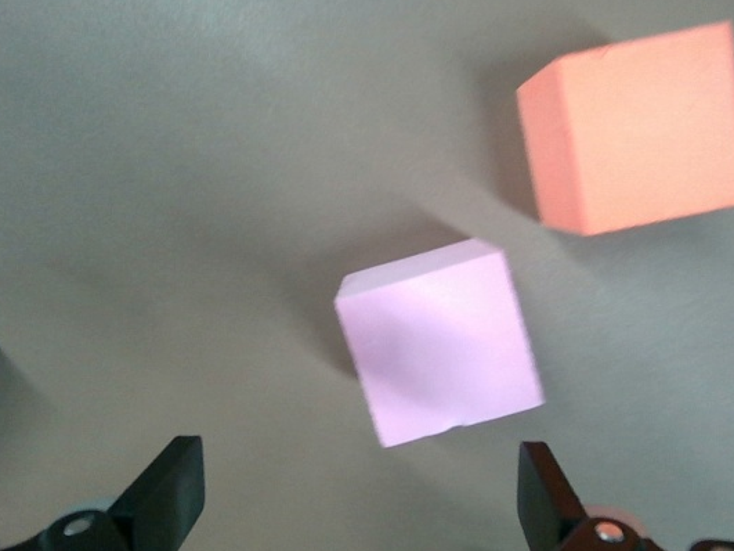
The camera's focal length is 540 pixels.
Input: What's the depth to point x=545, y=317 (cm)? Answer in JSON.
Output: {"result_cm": 25}
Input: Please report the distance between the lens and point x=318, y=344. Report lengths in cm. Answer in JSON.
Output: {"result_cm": 25}
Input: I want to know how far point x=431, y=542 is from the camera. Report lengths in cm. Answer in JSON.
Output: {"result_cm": 27}
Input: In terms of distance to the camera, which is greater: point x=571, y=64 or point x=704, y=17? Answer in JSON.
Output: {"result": "point x=704, y=17"}
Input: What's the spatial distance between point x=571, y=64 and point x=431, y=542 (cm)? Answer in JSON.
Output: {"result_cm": 23}
